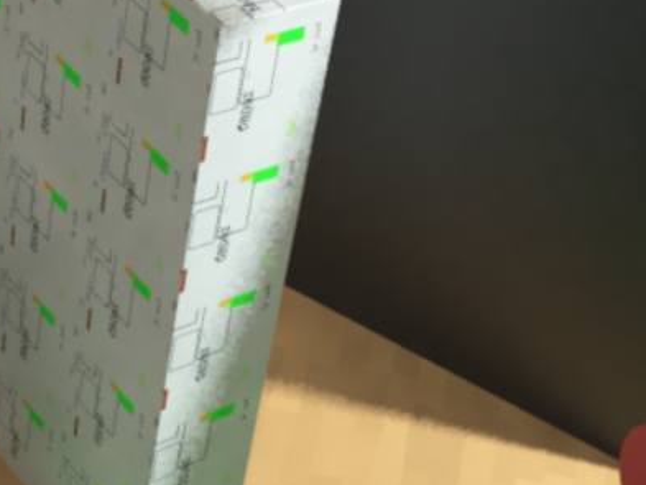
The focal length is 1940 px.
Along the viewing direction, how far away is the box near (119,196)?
76.0 centimetres
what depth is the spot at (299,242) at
103.5 centimetres
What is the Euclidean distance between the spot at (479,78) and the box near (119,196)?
23.3 centimetres
